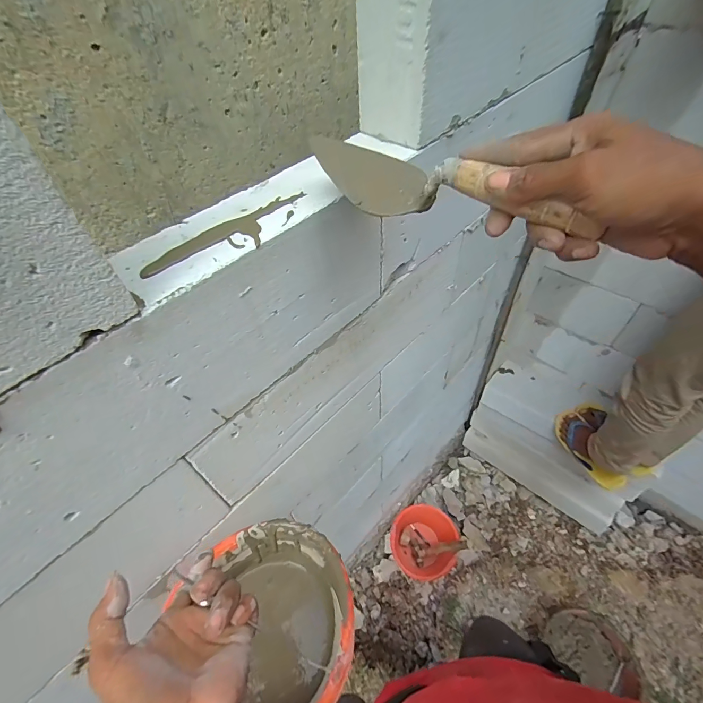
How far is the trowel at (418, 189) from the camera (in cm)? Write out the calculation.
Edges: (325, 174), (585, 216)
True size ≈ 23.0 cm
Size in pixels = √((585 − 325)² + (216 − 174)²) = 263 px
Focal length ≈ 380 px
Depth = focal length × true size ÷ size in pixels = 380 × 23.0 ÷ 263 = 33.2 cm
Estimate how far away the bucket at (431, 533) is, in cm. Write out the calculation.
Edges: (425, 503), (425, 581)
True size ≈ 29.6 cm
Size in pixels = 581 − 503 = 78 px
Depth = focal length × true size ÷ size in pixels = 380 × 29.6 ÷ 78 = 144.2 cm
